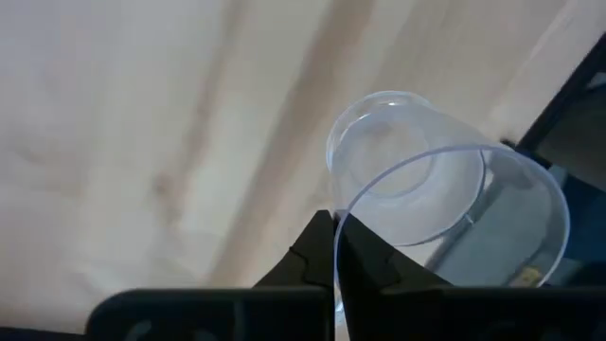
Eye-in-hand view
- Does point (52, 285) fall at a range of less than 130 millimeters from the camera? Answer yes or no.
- no
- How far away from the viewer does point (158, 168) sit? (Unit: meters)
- Depth: 0.192 meters.
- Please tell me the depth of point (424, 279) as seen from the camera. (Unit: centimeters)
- Its depth is about 6.0 centimeters.
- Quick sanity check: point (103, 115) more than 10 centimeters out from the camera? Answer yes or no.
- yes
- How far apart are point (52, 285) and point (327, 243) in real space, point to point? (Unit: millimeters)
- About 238 millimeters.
